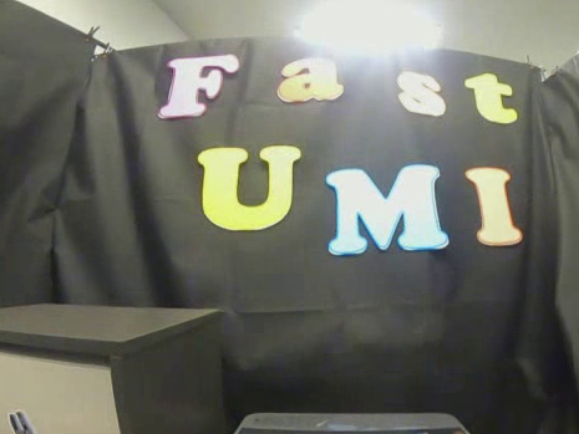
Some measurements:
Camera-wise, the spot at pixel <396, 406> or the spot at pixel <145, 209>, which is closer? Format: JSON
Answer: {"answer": "spot at pixel <396, 406>"}
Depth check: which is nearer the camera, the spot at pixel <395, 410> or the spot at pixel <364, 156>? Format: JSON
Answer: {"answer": "spot at pixel <395, 410>"}
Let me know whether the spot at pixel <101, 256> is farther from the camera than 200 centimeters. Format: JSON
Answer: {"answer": false}
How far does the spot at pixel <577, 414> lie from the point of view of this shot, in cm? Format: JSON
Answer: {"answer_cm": 76.9}
